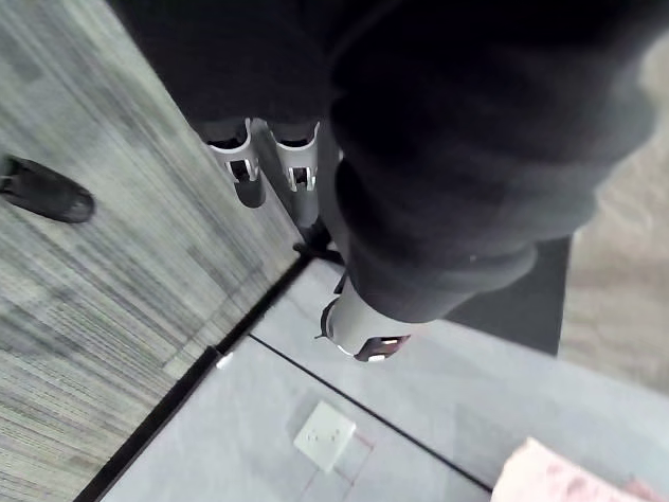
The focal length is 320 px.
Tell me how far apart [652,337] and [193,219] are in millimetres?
746

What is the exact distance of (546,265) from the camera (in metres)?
0.370

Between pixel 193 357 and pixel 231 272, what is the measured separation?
0.203 metres

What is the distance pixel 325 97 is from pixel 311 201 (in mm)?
102

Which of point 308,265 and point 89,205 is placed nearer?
point 89,205

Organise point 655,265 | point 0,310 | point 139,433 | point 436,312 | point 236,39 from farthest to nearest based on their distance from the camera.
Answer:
point 139,433, point 0,310, point 655,265, point 436,312, point 236,39

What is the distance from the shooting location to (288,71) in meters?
0.067

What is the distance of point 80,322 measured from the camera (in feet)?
1.789

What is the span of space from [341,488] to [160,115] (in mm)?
670

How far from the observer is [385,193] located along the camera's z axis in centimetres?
6.5

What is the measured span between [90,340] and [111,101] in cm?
39.6

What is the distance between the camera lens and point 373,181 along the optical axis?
65mm

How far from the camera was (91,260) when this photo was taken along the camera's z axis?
0.544m

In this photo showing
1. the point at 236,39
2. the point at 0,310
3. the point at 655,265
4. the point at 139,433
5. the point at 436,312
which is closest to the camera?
the point at 236,39

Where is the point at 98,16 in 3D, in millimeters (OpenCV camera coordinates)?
(-349, -348, 493)

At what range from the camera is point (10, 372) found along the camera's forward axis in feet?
1.583

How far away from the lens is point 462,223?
0.204 feet

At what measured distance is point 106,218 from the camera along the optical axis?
0.550 meters

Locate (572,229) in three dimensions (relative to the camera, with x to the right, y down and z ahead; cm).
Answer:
(5.3, -0.5, 7.0)

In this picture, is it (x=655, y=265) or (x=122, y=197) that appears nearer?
(x=655, y=265)

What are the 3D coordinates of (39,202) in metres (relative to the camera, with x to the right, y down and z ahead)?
(-0.418, -0.068, 0.470)

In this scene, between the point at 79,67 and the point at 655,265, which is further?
the point at 79,67

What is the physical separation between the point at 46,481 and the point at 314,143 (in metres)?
0.759
